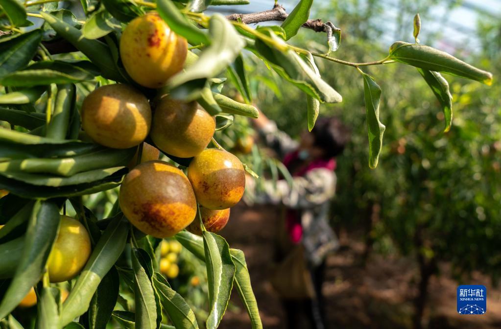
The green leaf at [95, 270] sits 31 centimetres from the camera.
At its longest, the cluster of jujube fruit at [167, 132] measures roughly 11 centimetres.
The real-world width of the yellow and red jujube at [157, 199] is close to 4 centimetres.
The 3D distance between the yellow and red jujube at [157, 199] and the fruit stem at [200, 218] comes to 4 centimetres.
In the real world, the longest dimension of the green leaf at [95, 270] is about 6 centimetres.
